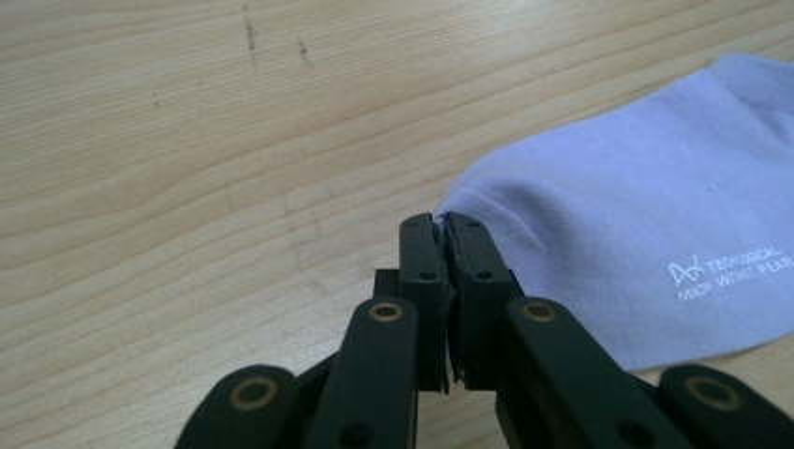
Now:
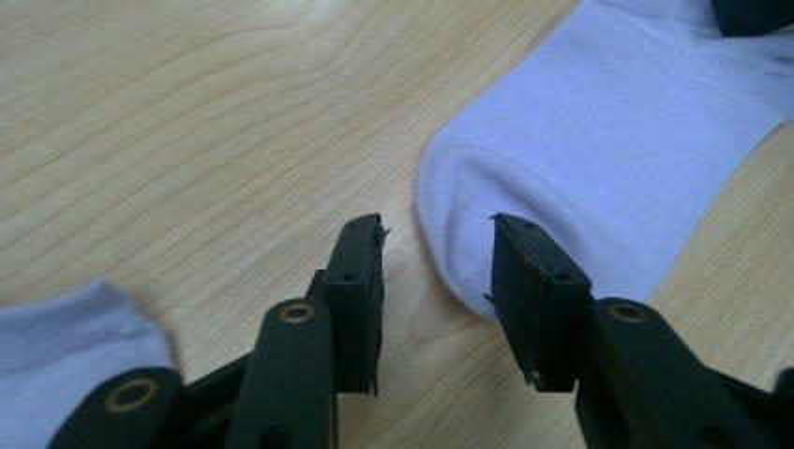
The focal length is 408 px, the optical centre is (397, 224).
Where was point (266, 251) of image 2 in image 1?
out of view
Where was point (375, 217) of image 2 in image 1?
on the gripper
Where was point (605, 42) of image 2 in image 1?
out of view
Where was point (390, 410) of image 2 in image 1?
out of view
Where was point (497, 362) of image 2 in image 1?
out of view
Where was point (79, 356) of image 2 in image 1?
out of view
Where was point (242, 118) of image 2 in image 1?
out of view
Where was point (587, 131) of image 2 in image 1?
out of view
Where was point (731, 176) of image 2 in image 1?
out of view
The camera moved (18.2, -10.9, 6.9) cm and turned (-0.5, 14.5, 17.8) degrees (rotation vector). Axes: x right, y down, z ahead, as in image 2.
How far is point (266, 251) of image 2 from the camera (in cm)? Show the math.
Match in image 1: out of view, so can't triangulate
Depth by eye ≈ 12.1 cm
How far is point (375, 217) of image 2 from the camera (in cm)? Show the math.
Match in image 1: it moves with the camera, so can't triangulate
Depth by eye ≈ 9.7 cm
